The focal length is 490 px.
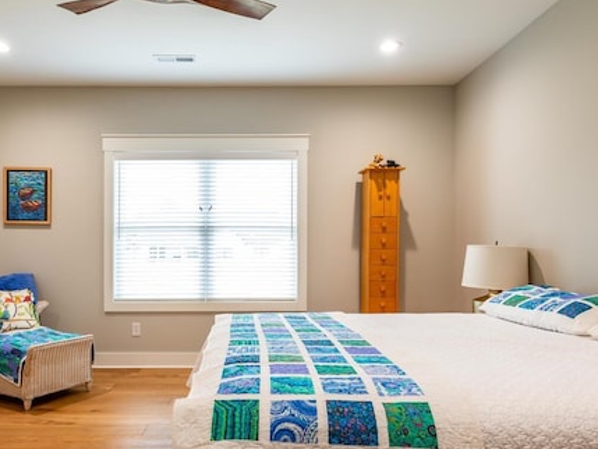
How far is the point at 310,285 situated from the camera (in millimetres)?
4584

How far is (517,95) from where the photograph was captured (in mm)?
3659

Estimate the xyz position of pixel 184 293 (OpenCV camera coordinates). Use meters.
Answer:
(-1.07, 0.64, 4.46)

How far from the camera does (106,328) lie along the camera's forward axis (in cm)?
437

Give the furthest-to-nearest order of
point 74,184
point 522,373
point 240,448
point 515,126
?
point 74,184
point 515,126
point 522,373
point 240,448

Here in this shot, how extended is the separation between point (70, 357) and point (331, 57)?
3.04 meters

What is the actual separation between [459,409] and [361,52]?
10.2 ft

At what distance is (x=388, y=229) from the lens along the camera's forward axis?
4341 millimetres

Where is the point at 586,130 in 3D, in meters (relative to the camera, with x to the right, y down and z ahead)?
(1.59, -0.52, 2.94)

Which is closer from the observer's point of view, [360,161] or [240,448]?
[240,448]

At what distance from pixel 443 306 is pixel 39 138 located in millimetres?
4056

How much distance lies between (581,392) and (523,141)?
2.50m

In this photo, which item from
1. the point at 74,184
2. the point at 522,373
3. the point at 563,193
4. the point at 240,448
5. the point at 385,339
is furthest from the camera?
the point at 74,184

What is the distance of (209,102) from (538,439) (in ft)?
12.9

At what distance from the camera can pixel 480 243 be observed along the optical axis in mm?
4202

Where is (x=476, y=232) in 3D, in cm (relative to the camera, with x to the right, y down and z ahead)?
(147, 7, 429)

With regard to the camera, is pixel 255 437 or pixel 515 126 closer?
pixel 255 437

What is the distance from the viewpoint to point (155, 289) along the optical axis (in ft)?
14.5

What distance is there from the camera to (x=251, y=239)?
4550mm

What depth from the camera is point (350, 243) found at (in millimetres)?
4624

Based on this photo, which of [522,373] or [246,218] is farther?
[246,218]

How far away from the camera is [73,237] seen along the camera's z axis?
4350mm
